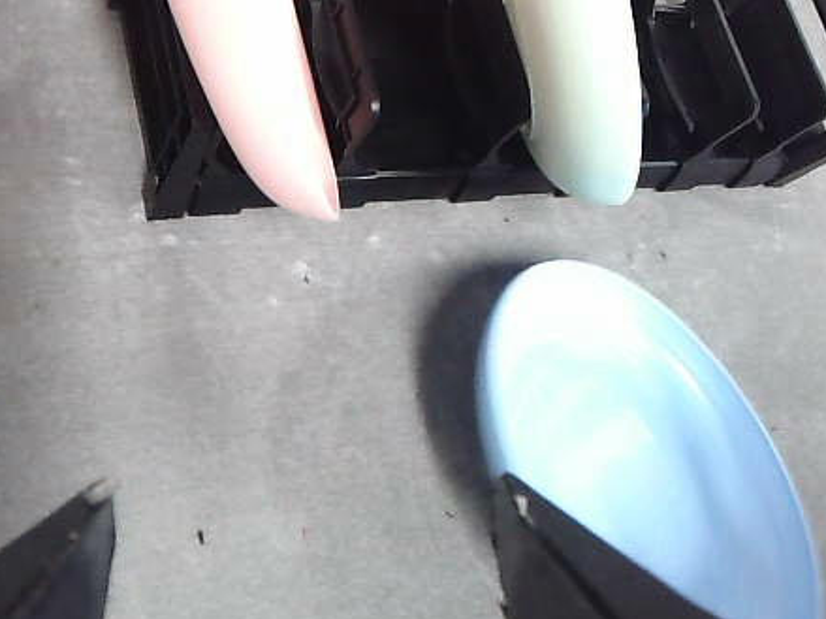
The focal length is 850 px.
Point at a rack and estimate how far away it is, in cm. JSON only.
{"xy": [424, 91], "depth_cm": 42.5}
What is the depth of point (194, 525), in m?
0.333
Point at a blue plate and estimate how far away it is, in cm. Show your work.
Location: (612, 411)
Edges: (488, 331), (810, 537)
Apparent size = √((810 - 488)² + (537 - 331)²) = 382 px
Actual size ≈ 19.0 cm
Depth = focal length × actual size / apparent size = 850 × 19.0 / 382 = 42.3 cm
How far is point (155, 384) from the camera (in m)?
0.346
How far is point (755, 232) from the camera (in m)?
0.508
